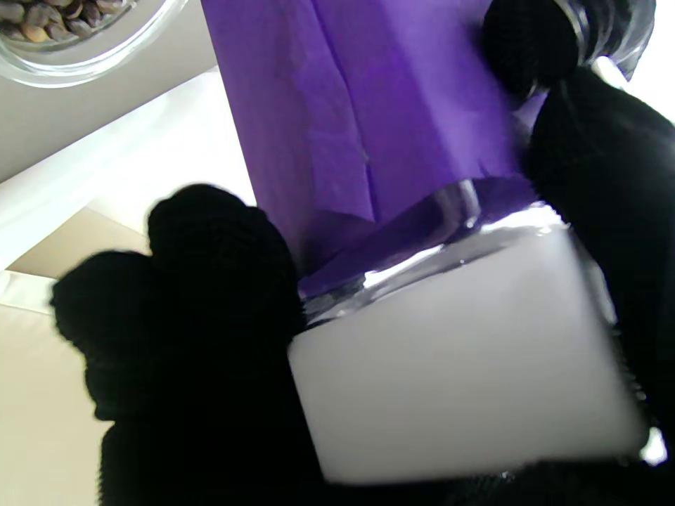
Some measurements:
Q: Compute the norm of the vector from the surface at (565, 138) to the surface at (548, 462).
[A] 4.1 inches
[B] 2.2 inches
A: B
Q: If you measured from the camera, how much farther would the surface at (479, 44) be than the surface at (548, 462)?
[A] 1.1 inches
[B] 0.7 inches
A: A
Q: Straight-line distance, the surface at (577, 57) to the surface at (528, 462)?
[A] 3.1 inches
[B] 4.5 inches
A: A
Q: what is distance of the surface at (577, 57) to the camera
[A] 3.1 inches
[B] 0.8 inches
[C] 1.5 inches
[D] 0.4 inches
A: A
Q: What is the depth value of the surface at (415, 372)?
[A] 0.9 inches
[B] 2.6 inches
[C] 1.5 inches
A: B
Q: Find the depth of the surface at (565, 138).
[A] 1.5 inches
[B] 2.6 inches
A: B
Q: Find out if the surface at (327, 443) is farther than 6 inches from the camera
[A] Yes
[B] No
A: B
